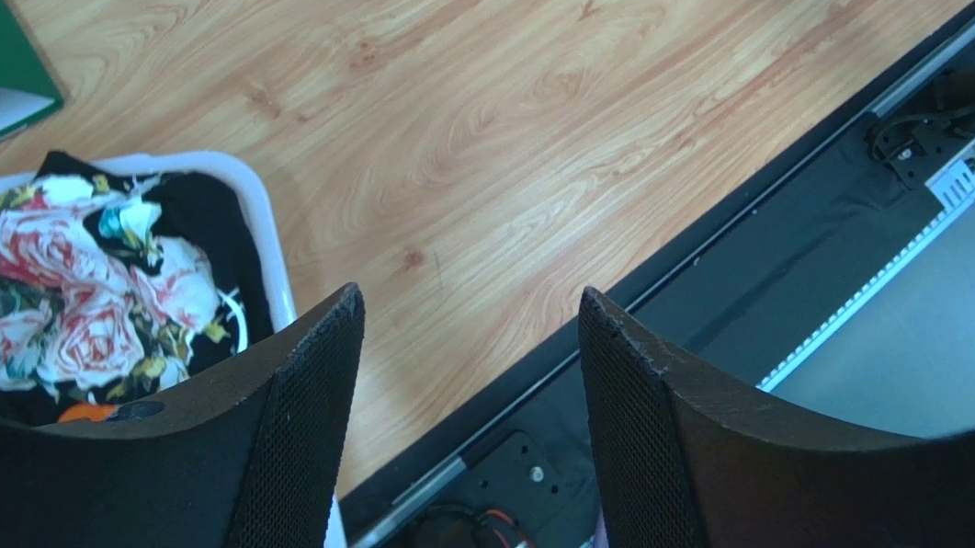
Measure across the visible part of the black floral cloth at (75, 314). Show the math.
Actual size ≈ 13.0 cm
Edges: (37, 177), (100, 402)
Size in the image = √((100 - 37)² + (402 - 177)²) = 234 px
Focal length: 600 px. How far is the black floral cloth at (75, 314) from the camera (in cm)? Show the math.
Depth = focal length · actual size / size in the image = 600 · 13.0 / 234 = 33.3 cm
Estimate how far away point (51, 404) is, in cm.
35.4
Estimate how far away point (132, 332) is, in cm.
33.0
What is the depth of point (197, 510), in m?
0.060
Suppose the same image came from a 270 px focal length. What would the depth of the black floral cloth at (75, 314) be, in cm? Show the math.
Depth = focal length · actual size / size in the image = 270 · 13.0 / 234 = 15.0 cm
